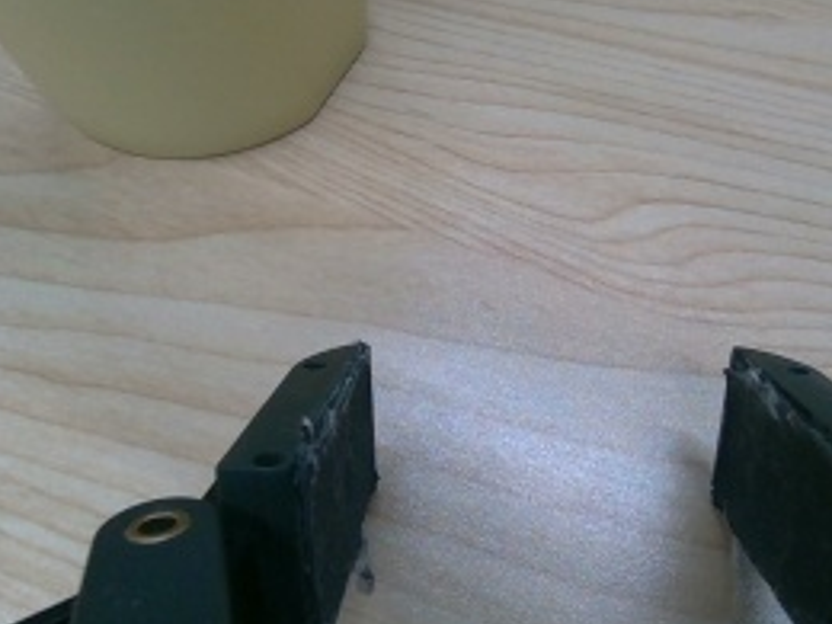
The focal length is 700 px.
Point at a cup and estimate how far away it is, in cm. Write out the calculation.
Location: (184, 75)
Edges: (27, 75), (344, 75)
Apparent span = 344 - 27 = 317 px
Physical span: about 5.9 cm
Distance = focal length * physical span / apparent span = 700 * 5.9 / 317 = 13.0 cm
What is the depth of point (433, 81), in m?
0.154
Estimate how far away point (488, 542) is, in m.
0.104
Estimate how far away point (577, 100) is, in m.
0.151
